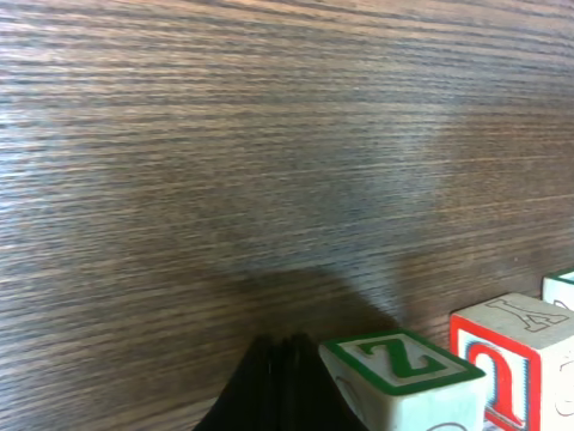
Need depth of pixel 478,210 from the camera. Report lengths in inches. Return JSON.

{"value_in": 4.9}

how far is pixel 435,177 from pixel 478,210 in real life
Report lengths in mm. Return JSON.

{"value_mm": 22}

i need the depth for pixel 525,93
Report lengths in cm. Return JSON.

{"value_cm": 12.8}

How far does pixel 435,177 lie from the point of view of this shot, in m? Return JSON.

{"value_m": 0.116}

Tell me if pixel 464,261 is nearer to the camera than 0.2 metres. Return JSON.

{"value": true}

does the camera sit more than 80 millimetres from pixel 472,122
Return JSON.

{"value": true}

